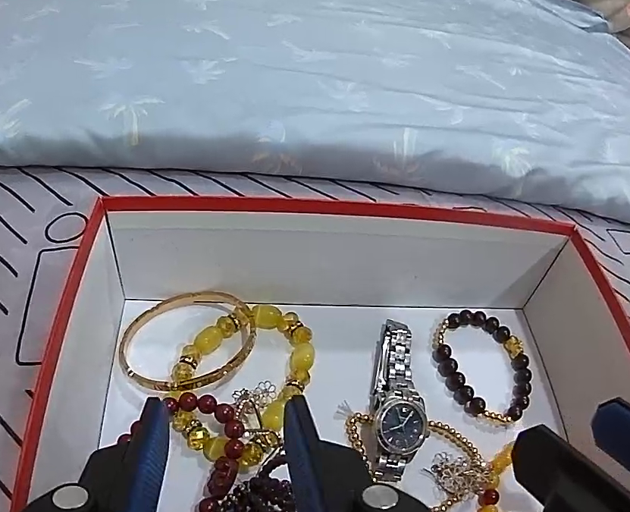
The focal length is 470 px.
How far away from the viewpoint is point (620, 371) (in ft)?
0.570

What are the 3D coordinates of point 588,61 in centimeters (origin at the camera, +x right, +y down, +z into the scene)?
(48.5, -33.2, 65.3)

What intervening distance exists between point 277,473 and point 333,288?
0.301 feet

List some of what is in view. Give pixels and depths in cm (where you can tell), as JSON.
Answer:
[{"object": "red-rimmed white box", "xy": [71, 318], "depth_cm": 13.9}, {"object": "yellow bead bracelet", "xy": [300, 359]}, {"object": "gold bangle", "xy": [148, 325]}, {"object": "pale blue pillow", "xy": [300, 67], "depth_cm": 35.2}, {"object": "silver watch", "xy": [397, 409], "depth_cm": 18.3}, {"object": "dark bead bracelet", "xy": [520, 371]}]

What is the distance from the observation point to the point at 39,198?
0.253 meters

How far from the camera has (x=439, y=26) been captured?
0.528 m

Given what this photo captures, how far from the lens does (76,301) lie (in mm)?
144

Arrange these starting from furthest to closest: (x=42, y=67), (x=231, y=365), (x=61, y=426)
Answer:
(x=42, y=67), (x=231, y=365), (x=61, y=426)

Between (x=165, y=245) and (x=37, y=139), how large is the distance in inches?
5.64

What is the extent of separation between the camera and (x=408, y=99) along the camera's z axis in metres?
0.343

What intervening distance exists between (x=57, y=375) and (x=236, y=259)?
0.097 metres

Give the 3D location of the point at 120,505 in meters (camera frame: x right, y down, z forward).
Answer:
(-0.034, 0.045, 0.070)

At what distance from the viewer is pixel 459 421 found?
199 mm

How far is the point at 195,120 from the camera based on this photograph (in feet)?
0.897

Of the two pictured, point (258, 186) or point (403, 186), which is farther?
point (403, 186)

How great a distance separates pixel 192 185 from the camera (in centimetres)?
27.9

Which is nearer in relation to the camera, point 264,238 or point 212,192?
point 264,238

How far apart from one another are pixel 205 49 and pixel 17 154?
6.99 inches
